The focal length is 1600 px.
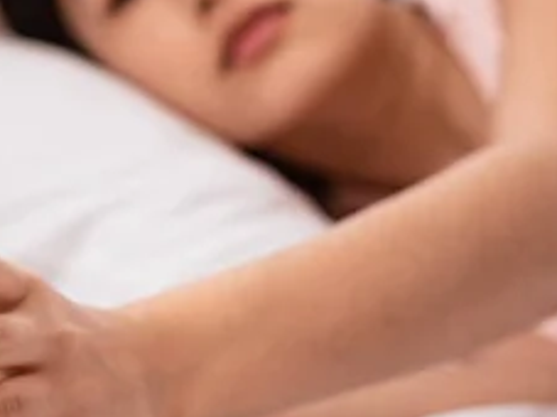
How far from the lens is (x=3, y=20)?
1677mm

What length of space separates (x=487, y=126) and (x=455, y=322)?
60 cm

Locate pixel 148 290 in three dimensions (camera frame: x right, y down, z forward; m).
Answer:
(-0.09, 0.06, 1.13)

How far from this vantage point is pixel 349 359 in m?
0.83

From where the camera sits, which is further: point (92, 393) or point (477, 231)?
point (477, 231)

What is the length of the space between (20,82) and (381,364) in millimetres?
529

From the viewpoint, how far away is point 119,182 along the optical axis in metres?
1.21

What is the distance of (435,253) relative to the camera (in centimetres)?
86

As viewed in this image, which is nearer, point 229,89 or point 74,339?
point 74,339

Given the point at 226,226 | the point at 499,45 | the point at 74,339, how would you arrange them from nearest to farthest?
the point at 74,339, the point at 226,226, the point at 499,45

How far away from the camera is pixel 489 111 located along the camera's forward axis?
1456 millimetres

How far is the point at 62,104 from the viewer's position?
127 centimetres

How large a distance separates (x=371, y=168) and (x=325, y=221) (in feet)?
0.80

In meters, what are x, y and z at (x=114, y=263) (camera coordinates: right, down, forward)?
(-0.12, 0.04, 1.15)

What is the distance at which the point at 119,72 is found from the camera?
1555 millimetres

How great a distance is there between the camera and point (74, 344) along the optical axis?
69cm

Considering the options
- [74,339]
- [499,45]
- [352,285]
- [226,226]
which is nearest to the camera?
[74,339]

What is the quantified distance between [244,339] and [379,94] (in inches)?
29.9

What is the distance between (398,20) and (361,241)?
28.1 inches

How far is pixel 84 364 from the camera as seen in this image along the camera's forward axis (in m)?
0.70

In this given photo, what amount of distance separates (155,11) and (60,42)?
0.20 metres

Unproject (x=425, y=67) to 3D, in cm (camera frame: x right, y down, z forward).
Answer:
(14, -13, 152)

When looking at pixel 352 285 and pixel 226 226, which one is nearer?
pixel 352 285
